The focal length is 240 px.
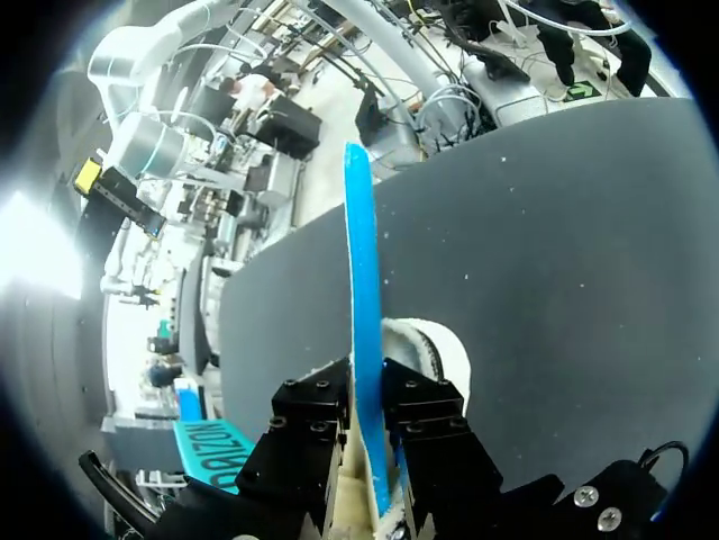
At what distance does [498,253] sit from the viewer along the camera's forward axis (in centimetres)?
14.8

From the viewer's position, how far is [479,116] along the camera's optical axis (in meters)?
0.698

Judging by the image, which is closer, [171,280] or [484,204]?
[484,204]

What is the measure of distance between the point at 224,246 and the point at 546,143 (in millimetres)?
3266

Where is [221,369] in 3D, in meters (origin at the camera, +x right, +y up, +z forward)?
(-0.378, -0.241, 0.504)

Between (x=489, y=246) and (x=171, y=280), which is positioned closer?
(x=489, y=246)

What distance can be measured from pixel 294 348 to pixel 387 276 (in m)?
0.162

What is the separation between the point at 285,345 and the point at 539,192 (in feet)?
1.074

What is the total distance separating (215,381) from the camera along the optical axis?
980 millimetres

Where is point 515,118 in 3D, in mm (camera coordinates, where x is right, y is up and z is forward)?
(531, 566, 584)

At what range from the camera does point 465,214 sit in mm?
169

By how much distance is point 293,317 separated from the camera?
0.976ft

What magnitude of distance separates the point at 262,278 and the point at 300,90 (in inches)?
149.98

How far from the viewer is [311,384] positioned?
0.277 feet

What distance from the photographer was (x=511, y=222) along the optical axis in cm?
14.4

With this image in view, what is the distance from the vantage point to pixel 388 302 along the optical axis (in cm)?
20.4

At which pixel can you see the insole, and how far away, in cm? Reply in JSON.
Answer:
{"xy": [362, 339], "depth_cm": 9.3}

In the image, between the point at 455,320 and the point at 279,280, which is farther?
the point at 279,280
